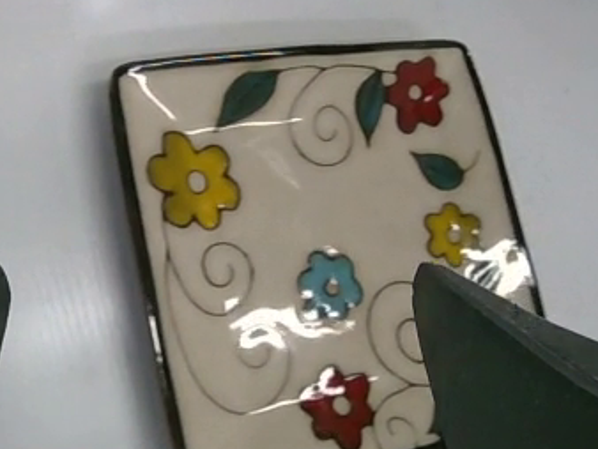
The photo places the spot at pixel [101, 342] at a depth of 32.3 cm.
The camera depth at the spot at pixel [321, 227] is 35.8 cm.
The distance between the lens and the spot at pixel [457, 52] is 40.3 cm.
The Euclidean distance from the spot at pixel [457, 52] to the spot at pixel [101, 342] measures 25.2 cm.
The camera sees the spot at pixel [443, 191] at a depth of 39.1 cm.
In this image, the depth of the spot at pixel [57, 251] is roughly 32.2 cm.
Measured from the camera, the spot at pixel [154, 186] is 31.9 cm away.
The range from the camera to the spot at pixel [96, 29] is 34.9 cm.
